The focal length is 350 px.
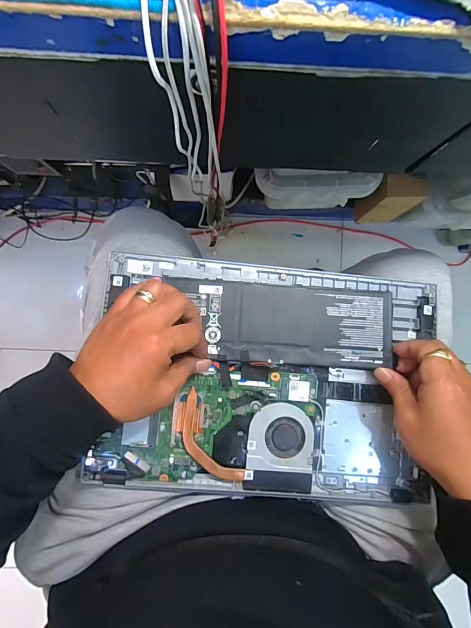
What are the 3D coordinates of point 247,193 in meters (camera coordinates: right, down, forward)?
(0.029, -0.299, 0.877)

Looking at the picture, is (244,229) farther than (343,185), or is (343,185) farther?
(244,229)

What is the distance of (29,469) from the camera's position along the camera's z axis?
0.266 meters

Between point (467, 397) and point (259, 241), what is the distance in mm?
765

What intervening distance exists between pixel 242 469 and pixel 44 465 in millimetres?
185

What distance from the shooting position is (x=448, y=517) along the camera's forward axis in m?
0.321

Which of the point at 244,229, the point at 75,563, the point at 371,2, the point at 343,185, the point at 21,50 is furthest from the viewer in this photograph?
the point at 244,229

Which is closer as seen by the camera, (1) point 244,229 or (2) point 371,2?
(2) point 371,2

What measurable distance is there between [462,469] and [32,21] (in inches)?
17.88

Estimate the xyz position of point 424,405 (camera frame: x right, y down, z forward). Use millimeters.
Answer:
(169, 82, 317)

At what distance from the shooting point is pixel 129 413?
0.293m

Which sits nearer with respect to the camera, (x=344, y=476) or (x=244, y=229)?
(x=344, y=476)

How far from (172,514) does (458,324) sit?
1242mm

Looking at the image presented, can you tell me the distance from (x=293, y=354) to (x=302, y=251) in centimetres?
69.7

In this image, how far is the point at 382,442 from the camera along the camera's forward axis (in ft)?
1.258

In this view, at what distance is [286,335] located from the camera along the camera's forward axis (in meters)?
0.372

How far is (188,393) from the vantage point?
0.369m

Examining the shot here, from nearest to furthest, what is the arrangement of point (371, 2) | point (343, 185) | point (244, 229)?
1. point (371, 2)
2. point (343, 185)
3. point (244, 229)

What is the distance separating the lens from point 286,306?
37.5 centimetres

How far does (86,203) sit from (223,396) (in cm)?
71.5

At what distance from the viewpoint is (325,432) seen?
0.381 meters

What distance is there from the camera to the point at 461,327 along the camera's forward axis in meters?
1.242

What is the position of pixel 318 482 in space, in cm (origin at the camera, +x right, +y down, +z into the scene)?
(8.7, 17.8, 37.4)
